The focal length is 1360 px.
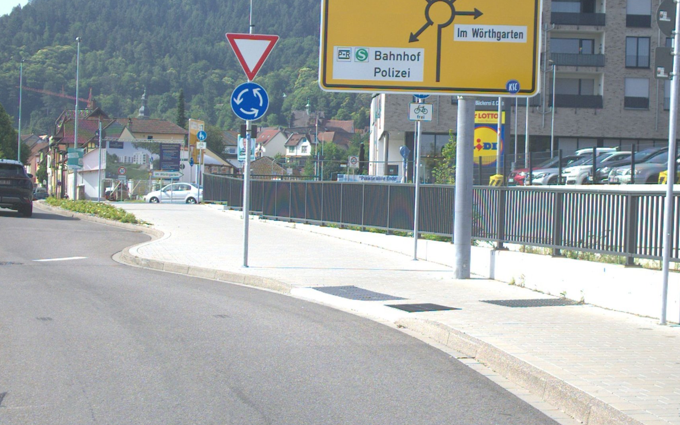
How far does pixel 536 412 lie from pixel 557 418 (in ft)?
0.65

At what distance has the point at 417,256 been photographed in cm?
2356

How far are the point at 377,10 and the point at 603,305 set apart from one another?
6.03 metres

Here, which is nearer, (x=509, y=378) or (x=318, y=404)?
(x=318, y=404)

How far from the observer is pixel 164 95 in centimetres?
2111

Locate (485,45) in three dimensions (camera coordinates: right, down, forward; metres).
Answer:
(2.06, -2.34, 19.25)

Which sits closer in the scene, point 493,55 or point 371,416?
point 371,416

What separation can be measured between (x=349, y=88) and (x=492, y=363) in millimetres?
8958

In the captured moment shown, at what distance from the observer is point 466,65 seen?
63.2 ft

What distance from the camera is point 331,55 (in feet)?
63.7

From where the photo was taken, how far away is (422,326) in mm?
13655

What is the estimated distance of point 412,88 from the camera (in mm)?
19317

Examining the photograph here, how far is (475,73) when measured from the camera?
63.2 feet

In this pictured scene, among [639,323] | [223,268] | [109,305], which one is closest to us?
[639,323]

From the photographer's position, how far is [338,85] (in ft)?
70.5

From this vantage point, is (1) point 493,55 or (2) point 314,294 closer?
(2) point 314,294

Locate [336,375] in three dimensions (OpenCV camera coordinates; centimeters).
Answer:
(-2, 125, 1055)

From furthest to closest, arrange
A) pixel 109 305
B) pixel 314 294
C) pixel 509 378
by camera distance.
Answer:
pixel 314 294
pixel 109 305
pixel 509 378

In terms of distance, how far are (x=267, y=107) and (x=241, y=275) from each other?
110 inches

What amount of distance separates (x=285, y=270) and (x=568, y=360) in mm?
9712

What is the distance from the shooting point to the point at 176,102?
69.2 ft

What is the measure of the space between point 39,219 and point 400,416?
1110 inches

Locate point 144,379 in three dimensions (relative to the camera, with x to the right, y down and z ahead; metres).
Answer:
(-1.48, 1.25, 10.31)
